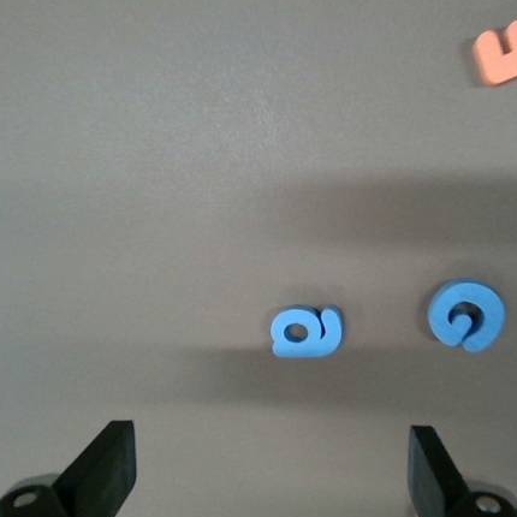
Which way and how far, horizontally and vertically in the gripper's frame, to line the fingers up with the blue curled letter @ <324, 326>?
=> To center the blue curled letter @ <324, 326> on the tool axis, the gripper moves 0.021 m right and 0.030 m up.
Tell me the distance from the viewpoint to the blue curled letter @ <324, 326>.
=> The picture puts the blue curled letter @ <324, 326> at a depth of 0.223 m.
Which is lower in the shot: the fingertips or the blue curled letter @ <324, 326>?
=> In the shot, the fingertips appear lower than the blue curled letter @ <324, 326>.
